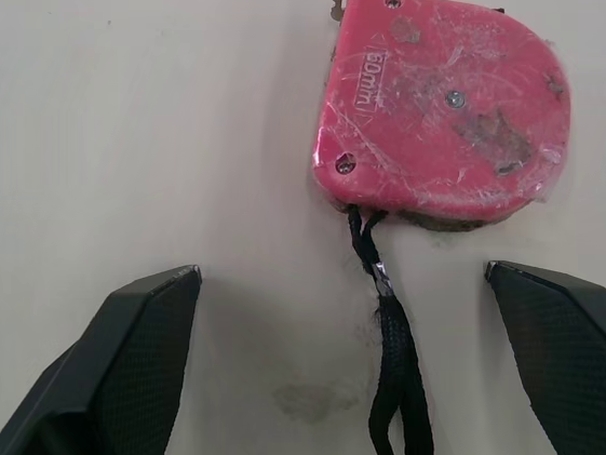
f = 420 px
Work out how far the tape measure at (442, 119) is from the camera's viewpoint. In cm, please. 10.0 cm, roughly.
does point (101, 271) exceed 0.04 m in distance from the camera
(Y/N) Y
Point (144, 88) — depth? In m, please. The depth is 0.125 m.
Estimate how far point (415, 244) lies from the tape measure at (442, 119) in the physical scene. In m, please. Around 0.031 m.
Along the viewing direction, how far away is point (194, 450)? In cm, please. I'd estimate 9.4 cm.
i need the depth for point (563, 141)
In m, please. The depth is 0.099 m.
